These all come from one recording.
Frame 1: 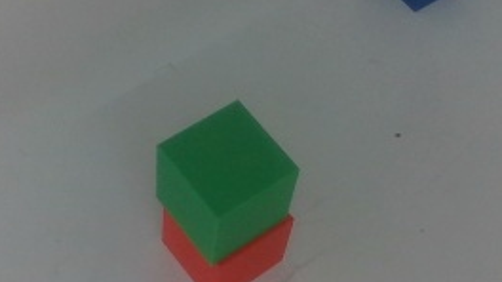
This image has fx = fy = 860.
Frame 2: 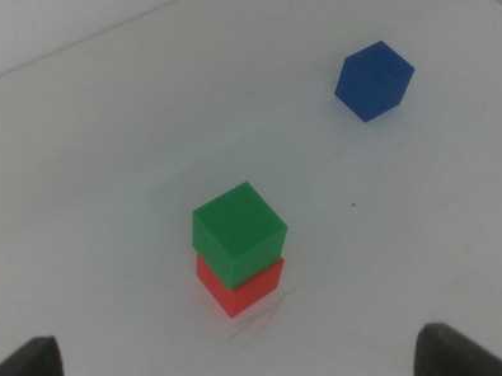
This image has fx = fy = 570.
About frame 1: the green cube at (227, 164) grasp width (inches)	2.6
